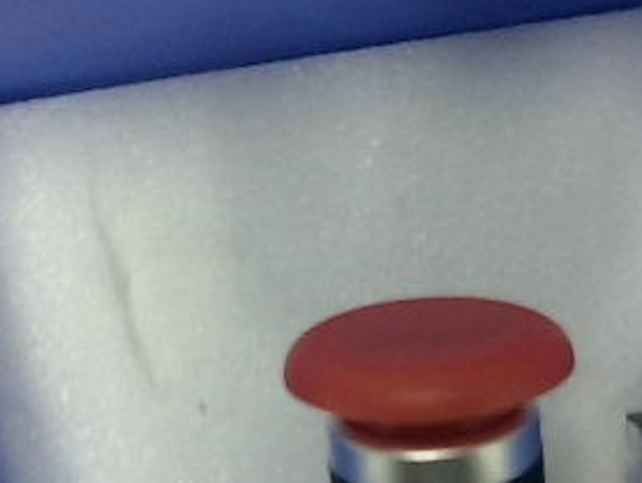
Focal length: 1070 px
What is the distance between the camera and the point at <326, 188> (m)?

0.211 meters

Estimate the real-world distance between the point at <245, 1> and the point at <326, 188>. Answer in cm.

4.3 centimeters

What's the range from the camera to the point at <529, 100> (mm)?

206 millimeters

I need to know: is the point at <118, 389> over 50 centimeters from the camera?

no

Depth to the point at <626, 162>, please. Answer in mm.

208 millimeters

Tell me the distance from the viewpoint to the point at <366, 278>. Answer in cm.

21.5 centimeters

